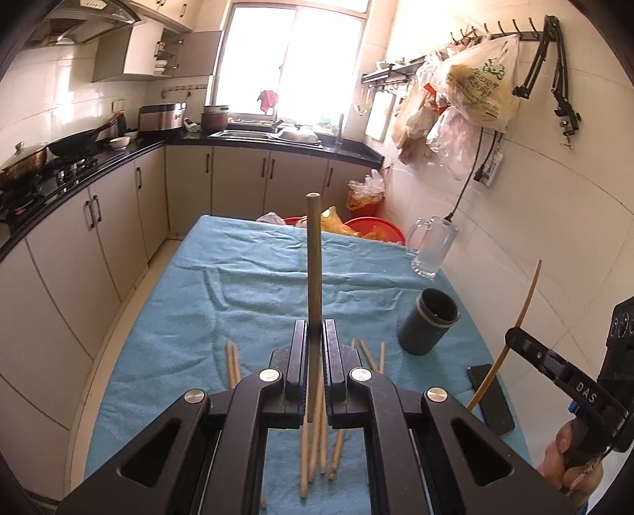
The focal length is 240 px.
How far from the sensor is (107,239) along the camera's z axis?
0.85 meters

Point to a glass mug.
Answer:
[432,247]

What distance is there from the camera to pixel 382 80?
124.3cm

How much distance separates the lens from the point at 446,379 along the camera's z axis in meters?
0.36

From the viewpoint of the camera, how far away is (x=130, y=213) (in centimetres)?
102.6

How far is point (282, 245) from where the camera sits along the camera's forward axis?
23.11 inches

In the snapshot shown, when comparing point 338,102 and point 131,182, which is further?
point 338,102

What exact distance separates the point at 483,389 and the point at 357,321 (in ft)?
0.95

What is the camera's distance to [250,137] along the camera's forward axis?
4.538ft

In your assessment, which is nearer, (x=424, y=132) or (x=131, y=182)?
(x=424, y=132)

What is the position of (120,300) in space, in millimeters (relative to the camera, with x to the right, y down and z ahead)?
(-1073, 197, 1014)

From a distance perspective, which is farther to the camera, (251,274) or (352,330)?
(251,274)

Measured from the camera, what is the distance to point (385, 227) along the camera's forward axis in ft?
3.50

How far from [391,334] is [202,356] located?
1.079 feet

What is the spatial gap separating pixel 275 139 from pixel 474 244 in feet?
4.33

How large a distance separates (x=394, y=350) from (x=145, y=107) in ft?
5.93

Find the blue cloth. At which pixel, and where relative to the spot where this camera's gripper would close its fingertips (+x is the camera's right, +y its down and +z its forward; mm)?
(245, 285), offset (-132, 6, 320)

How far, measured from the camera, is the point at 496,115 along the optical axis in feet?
1.41

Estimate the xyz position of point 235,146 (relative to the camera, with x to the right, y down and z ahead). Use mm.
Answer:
(-493, -724, 1318)
